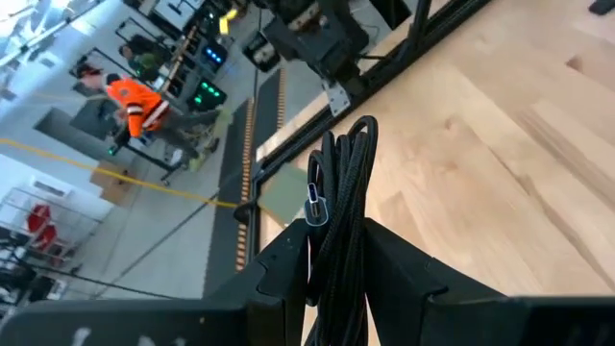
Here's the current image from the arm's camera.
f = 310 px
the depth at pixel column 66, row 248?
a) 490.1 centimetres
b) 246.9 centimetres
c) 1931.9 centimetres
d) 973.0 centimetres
a
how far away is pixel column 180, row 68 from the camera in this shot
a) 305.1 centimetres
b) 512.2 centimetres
b
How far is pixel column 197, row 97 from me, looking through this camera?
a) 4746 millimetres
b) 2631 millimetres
a
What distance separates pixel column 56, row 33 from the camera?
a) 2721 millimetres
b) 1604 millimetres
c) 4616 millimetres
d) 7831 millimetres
c
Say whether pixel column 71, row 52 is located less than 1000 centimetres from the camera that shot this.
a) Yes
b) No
a
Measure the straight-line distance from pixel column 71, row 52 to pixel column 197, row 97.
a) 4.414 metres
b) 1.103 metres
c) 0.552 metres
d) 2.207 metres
d
